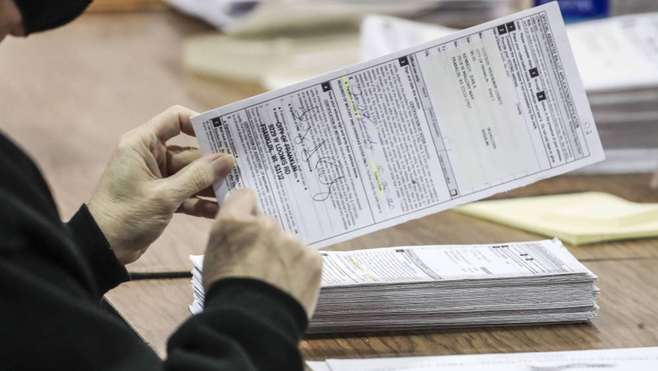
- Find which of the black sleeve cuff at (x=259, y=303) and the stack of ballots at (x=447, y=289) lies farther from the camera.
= stack of ballots
